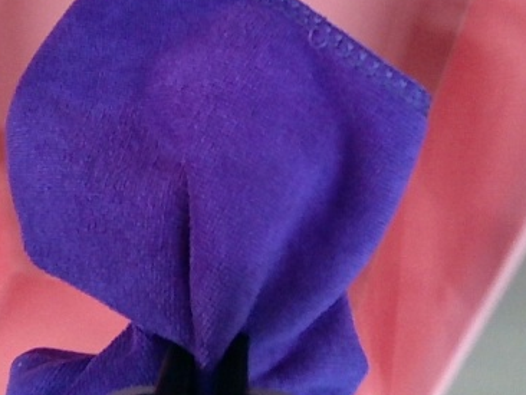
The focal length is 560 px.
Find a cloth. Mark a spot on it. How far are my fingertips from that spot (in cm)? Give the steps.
Where the fingertips would meet: at (212, 366), depth ≈ 16.4 cm
Cloth: at (211, 151), depth ≈ 14.4 cm
Ahead = object depth − fingertip depth = 14.4 − 16.4 = -2.0 cm
Right of the fingertips ≈ 0.1 cm
Down from the fingertips ≈ -6.3 cm
Total distance = √(ahead² + right² + down²) = √((-2.0)² + 0.1² + (-6.3)²) = 6.6 cm
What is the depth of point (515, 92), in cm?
20.4
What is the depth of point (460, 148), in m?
0.243
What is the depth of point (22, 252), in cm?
33.5
